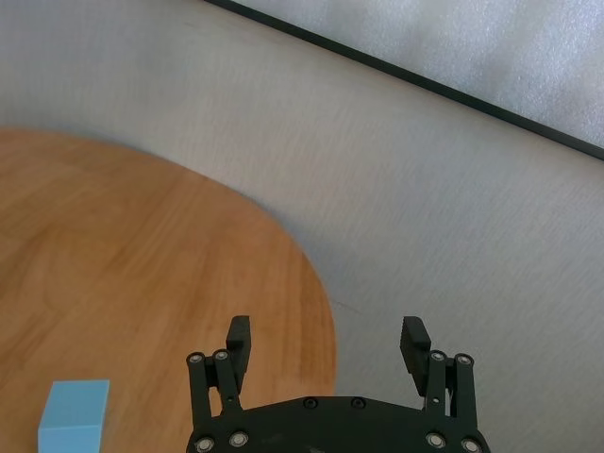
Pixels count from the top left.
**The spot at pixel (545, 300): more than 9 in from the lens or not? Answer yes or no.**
Yes

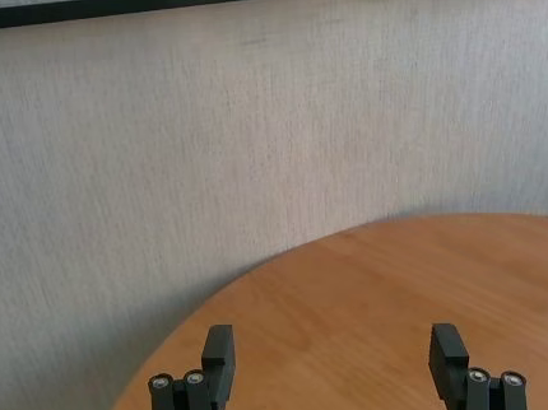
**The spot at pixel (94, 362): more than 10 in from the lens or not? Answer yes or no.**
Yes

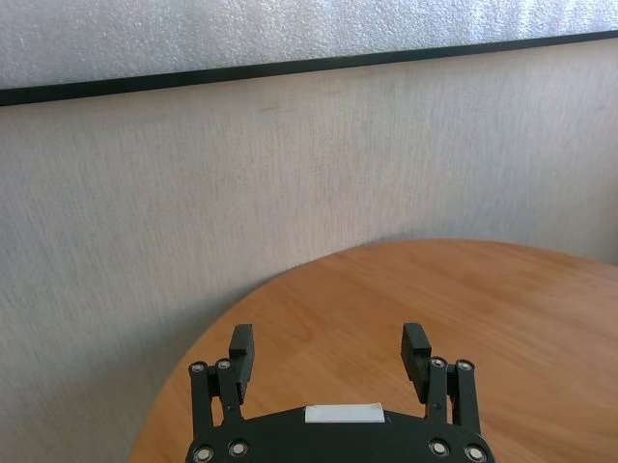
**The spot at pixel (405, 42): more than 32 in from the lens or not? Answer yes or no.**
No

